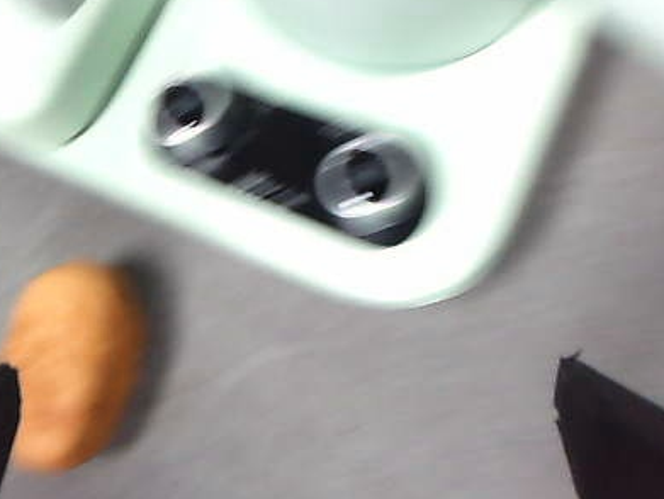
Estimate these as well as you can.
(1) Which one is closer up, point x=143, y=318 or point x=418, y=284?
Solution: Point x=418, y=284
(2) Which one is closer up, point x=12, y=245 or point x=321, y=398?
Solution: Point x=321, y=398
(3) Which one is closer up, point x=525, y=41 or point x=625, y=55?
Solution: Point x=525, y=41
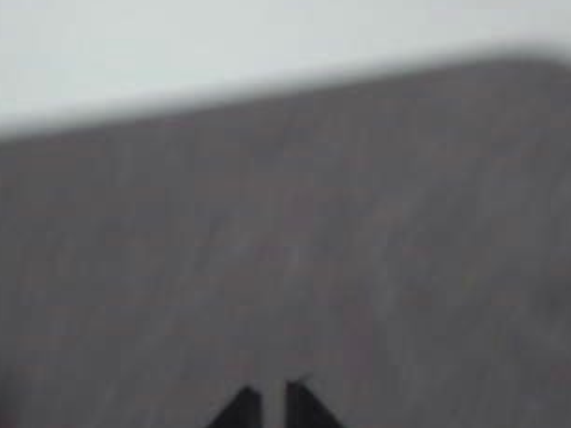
(4) Which one is closer up, point x=279, y=115 or point x=221, y=354?
Solution: Point x=221, y=354
(5) Which one is closer up, point x=62, y=39 or point x=479, y=269?
Solution: Point x=479, y=269
(6) Which one is closer up, point x=282, y=104 or point x=447, y=352?
Solution: Point x=447, y=352
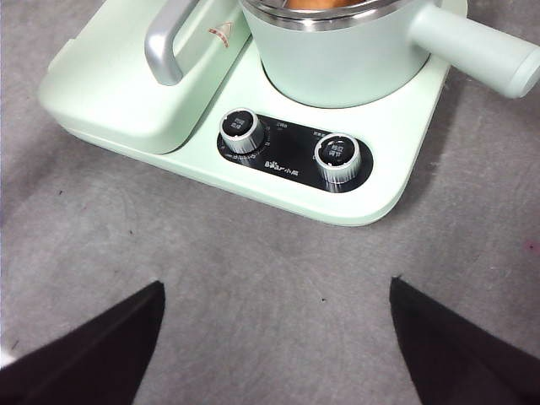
(7) Which one is closer up, the dark grey tabletop near x=252, y=278 or point x=399, y=283?
Solution: Point x=399, y=283
(8) Which one is closer up, point x=462, y=157 or point x=436, y=367?
Solution: Point x=436, y=367
(9) Which one is closer up, point x=263, y=14 or point x=159, y=110?
Solution: Point x=263, y=14
